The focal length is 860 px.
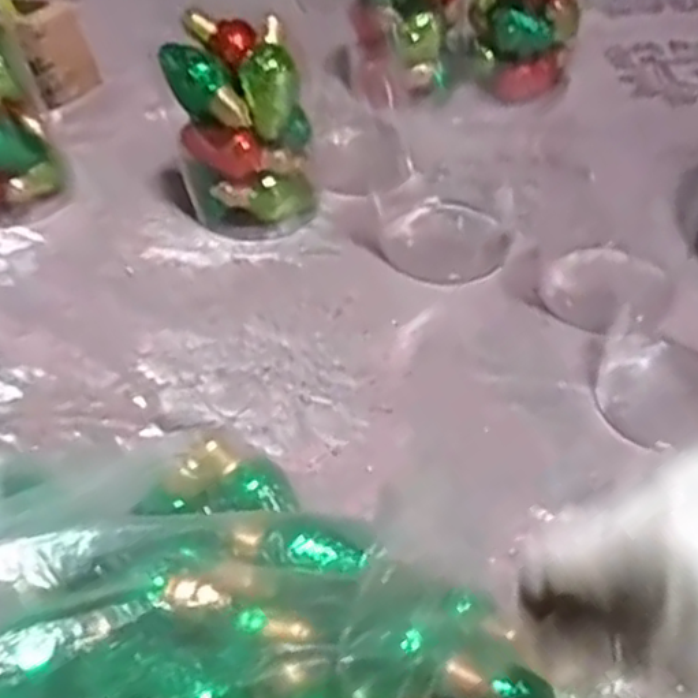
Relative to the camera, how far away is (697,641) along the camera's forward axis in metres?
0.238

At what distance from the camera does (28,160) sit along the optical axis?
916mm

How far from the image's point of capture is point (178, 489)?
55.5cm

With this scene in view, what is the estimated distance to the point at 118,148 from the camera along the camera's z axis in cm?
104.6

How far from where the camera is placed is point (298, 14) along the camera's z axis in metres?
1.241

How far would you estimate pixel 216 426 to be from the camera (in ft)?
2.343

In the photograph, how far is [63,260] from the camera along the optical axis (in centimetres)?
88.6

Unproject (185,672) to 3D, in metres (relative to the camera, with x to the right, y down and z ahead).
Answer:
(-0.081, 0.160, 0.413)

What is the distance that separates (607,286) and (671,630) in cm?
58.9

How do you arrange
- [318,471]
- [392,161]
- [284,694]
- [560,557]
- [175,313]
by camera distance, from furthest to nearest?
[392,161]
[175,313]
[318,471]
[284,694]
[560,557]

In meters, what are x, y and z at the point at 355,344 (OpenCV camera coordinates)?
(0.009, 0.001, 0.772)

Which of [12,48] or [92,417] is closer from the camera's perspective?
[92,417]

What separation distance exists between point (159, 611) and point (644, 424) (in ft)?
1.396

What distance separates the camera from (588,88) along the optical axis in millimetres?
1099

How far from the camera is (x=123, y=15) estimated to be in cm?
129.7

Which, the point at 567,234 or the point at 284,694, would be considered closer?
the point at 284,694

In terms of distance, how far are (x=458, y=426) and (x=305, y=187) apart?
0.325m

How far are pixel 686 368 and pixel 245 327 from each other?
0.387 m

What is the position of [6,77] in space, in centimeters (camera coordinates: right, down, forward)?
(-29.7, -22.8, 88.0)

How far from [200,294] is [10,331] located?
165 mm

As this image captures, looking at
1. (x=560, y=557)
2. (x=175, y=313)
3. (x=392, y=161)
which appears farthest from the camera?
(x=392, y=161)

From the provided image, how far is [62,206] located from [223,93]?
226mm

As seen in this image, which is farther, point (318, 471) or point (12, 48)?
point (12, 48)
